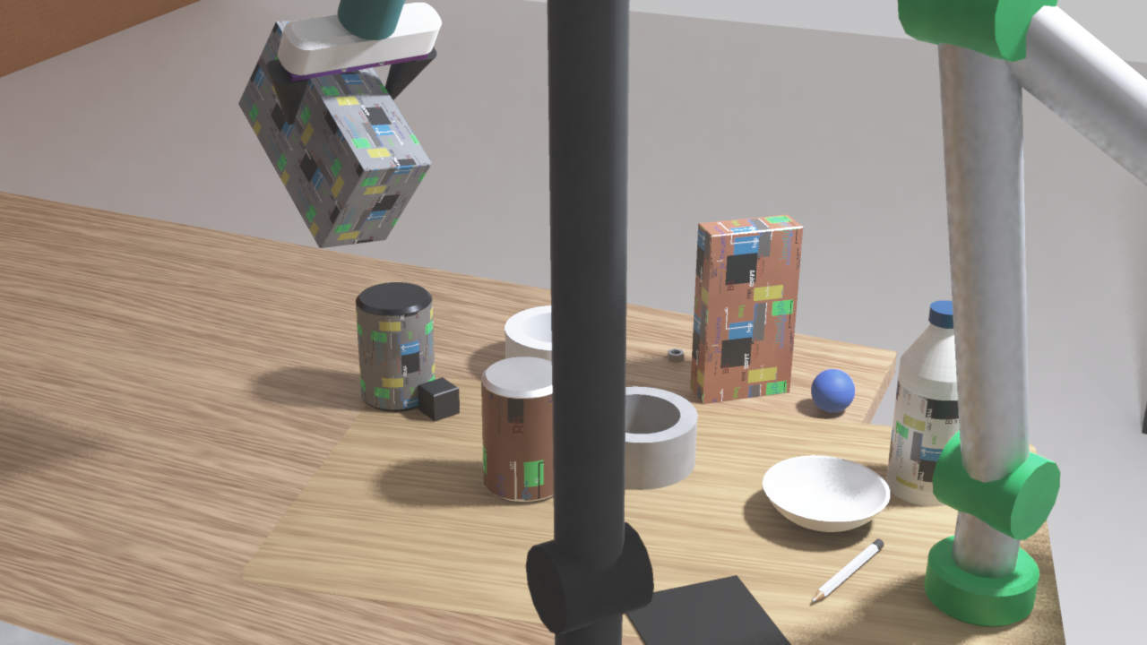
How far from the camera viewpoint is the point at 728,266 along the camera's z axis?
1.35m

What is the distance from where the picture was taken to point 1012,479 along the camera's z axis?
3.395 feet

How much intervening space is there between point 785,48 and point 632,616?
4510 millimetres

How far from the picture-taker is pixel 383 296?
1371mm

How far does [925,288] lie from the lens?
3.28 meters

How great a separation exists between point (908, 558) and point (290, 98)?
2.042ft

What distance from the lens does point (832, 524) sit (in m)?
1.17

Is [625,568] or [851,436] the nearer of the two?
[625,568]

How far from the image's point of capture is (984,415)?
1009 millimetres

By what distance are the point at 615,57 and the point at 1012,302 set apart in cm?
36.0

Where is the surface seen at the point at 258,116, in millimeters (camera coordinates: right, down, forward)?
(-270, -177, 1218)

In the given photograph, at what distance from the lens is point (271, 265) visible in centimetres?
172.6

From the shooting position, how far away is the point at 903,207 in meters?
3.78

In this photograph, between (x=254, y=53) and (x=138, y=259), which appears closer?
(x=138, y=259)

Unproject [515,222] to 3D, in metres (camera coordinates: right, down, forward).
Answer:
(-0.149, -0.257, 3.648)

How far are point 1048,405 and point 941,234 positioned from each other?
0.92 metres

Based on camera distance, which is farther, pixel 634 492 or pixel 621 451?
pixel 634 492
